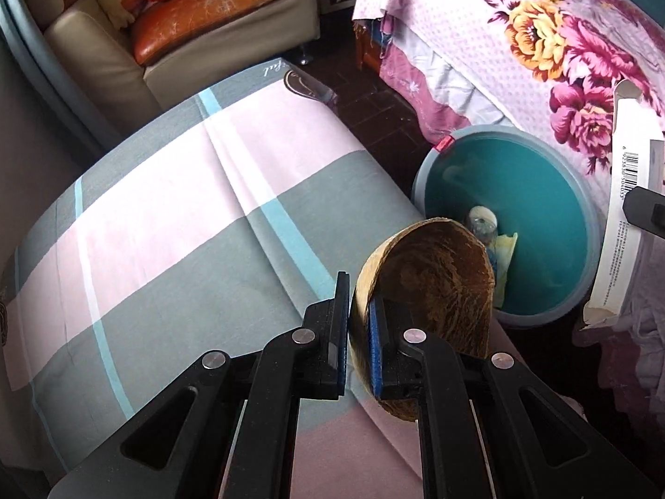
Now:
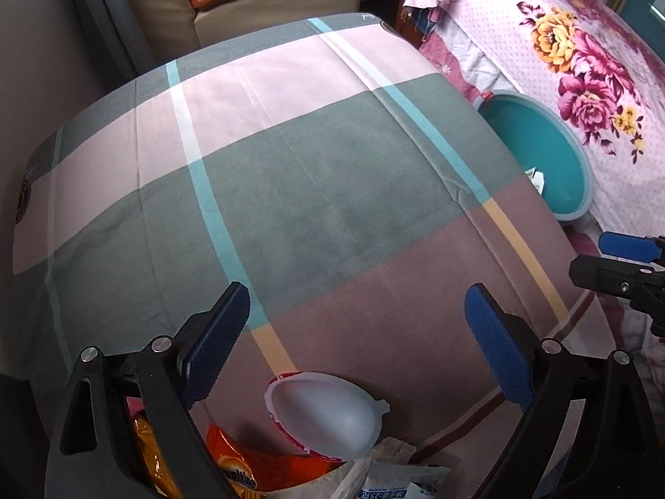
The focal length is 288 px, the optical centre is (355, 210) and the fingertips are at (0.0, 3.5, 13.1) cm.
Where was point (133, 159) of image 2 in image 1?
[60, 307]
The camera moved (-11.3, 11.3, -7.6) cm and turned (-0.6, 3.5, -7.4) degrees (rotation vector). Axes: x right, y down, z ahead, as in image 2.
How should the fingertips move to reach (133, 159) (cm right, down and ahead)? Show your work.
Match in image 1: (60, 307)
Lens distortion: too large to triangulate
Estimated depth ≈ 22.4 cm
Right of the camera ≈ -22.6 cm
Down from the camera ≈ -5.2 cm
Offset = (right, down, depth) - fingertips = (-22.6, -5.2, 22.4) - (0.0, 3.5, 13.1) = (-22.6, -8.7, 9.3) cm
If I closed now, would that point be between the fingertips? no
